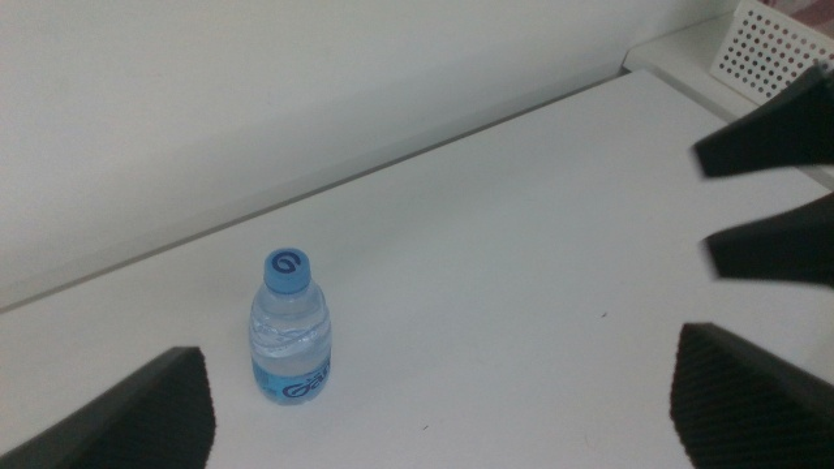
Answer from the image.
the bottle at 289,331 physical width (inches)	2.4
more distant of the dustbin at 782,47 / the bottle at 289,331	dustbin
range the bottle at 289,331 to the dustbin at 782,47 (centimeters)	85.9
